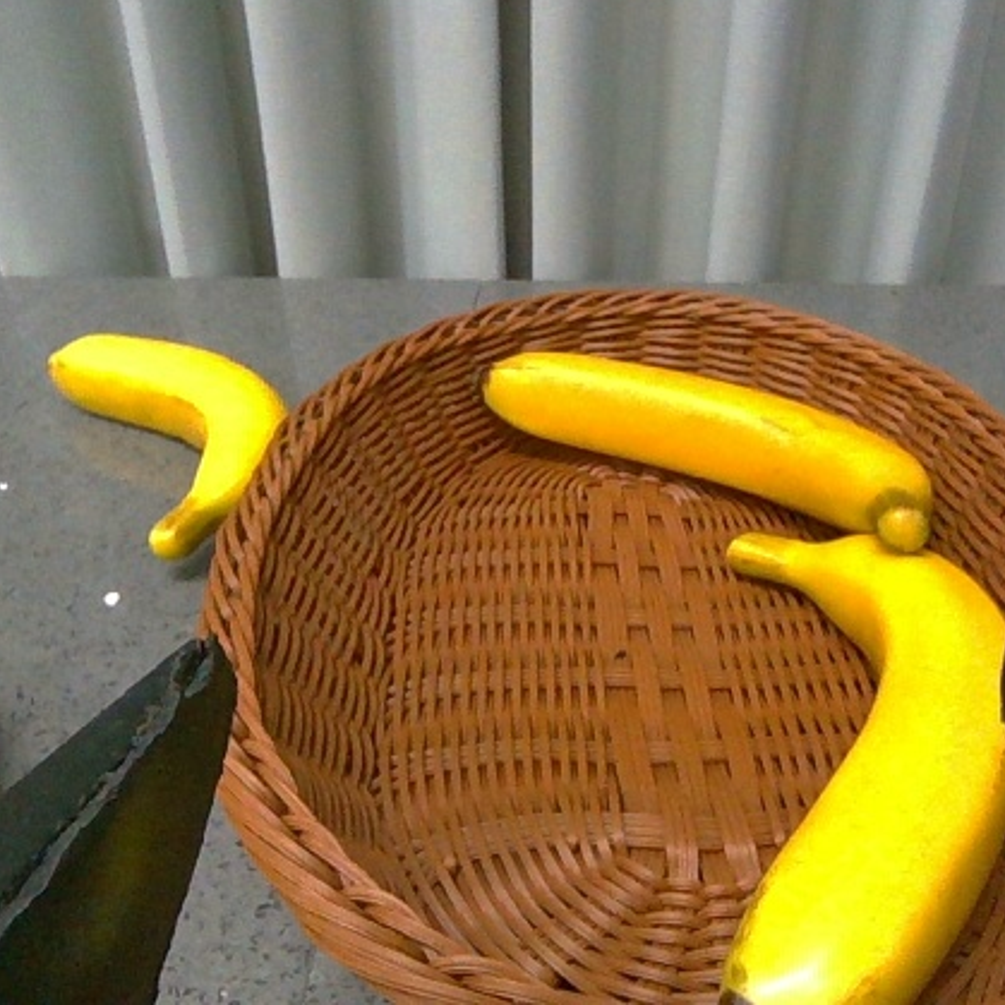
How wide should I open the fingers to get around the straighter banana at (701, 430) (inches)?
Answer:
1.6in.
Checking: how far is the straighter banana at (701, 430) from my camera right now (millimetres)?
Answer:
377mm.
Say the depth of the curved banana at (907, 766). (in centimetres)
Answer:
22.8cm.
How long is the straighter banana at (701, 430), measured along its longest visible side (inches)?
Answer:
7.0in.
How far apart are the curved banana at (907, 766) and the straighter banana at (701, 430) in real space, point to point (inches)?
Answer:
6.7in.
